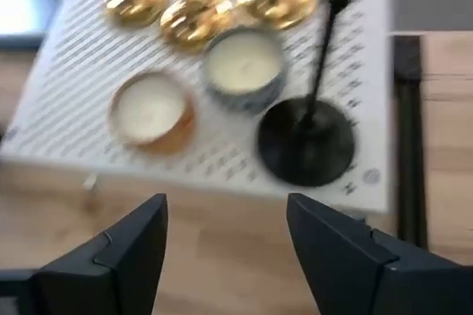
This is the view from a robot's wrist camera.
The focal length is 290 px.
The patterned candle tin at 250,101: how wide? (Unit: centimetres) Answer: 5.9
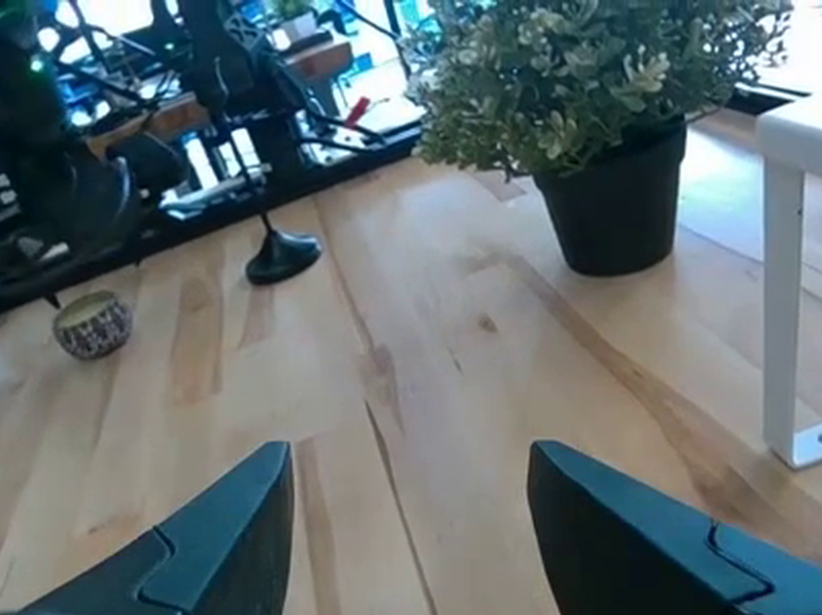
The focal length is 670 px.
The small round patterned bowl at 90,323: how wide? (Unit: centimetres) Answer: 5.9
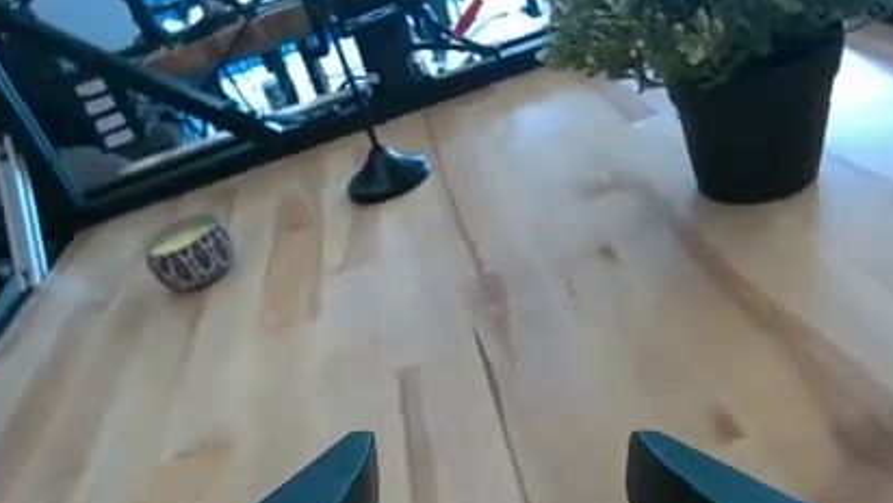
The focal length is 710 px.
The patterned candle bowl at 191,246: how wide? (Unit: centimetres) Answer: 5.8
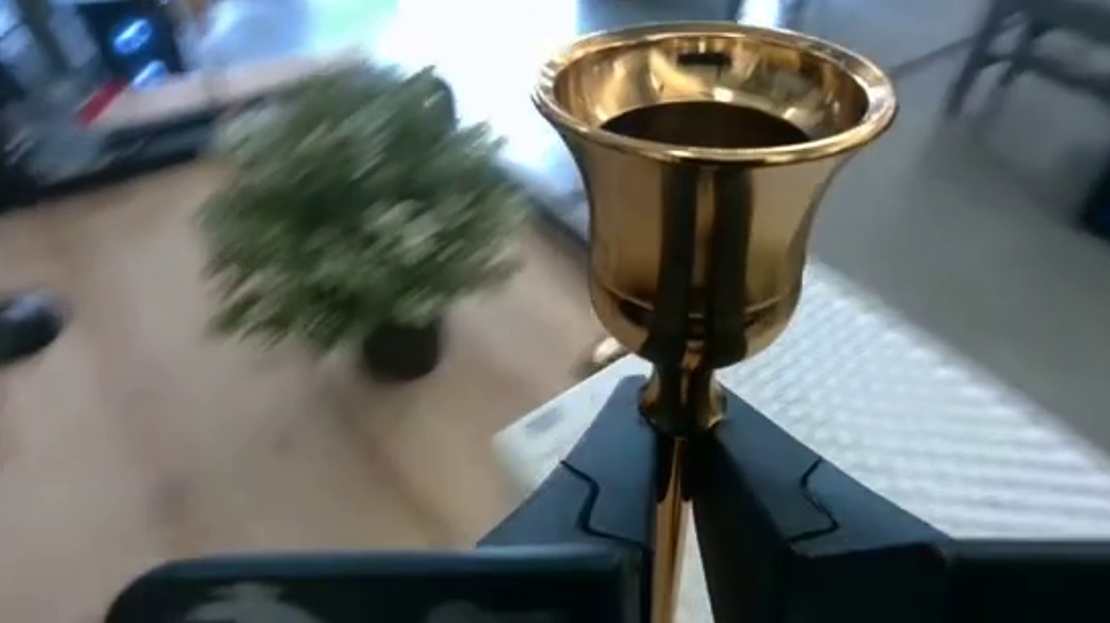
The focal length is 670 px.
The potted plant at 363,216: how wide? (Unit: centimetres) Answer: 15.2
